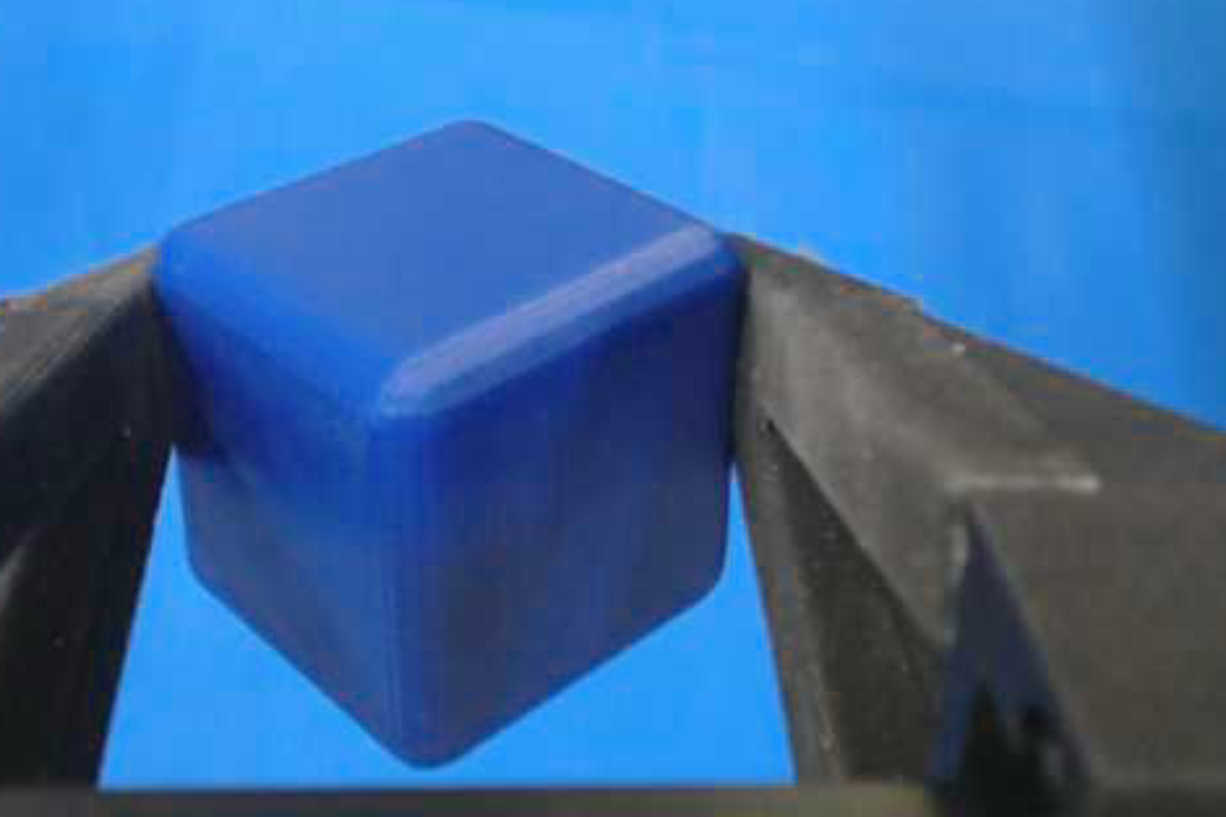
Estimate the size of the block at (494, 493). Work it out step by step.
Actual size ≈ 5.3 cm
Edge pixels: (372, 155), (564, 688)
Size in the image = √((564 − 372)² + (688 − 155)²) = 567 px
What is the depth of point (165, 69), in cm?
50.1
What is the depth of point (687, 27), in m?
0.536
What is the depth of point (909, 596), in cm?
9.9
